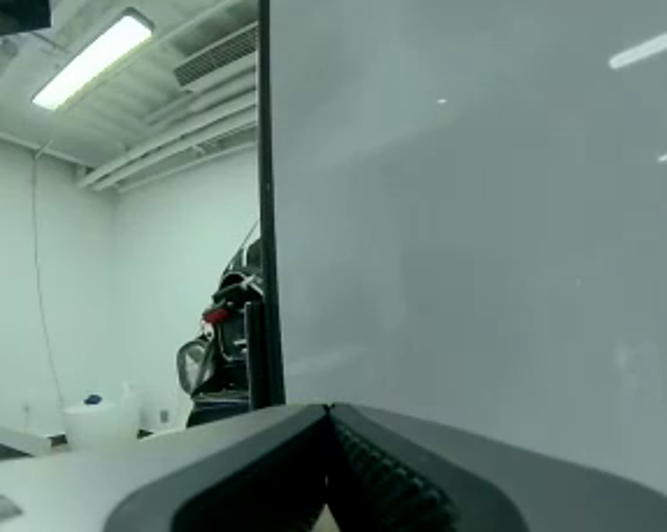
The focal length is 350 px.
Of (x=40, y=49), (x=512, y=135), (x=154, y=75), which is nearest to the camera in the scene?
(x=512, y=135)

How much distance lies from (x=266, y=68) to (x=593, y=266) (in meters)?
0.37

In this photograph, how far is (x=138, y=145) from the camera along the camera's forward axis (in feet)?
9.87

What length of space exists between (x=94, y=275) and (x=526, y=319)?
4392 mm

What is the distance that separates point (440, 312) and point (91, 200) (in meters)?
4.45

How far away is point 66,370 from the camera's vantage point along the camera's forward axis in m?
3.18

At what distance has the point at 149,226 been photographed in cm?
349.9

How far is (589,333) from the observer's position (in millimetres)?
178

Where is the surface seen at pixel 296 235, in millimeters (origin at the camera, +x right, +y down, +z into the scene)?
(-34, -27, 318)

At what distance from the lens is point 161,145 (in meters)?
2.67

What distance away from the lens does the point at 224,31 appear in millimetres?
1922

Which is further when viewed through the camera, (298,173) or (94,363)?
(94,363)

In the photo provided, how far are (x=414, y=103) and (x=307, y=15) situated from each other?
18.8 centimetres

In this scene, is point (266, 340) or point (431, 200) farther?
point (266, 340)

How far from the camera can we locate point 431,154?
0.24 meters

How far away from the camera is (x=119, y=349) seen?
3729mm

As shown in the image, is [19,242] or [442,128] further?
[19,242]

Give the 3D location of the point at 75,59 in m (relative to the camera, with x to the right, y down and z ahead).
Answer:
(-1.536, -1.198, 1.584)

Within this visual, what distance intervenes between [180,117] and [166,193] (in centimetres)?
99.4

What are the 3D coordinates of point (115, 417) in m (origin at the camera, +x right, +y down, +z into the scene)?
(-1.910, 1.364, 2.707)

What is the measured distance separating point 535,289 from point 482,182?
0.08m

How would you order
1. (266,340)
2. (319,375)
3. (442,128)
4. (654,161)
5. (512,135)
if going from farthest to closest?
(266,340), (319,375), (442,128), (512,135), (654,161)

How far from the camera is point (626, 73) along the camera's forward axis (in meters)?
0.16
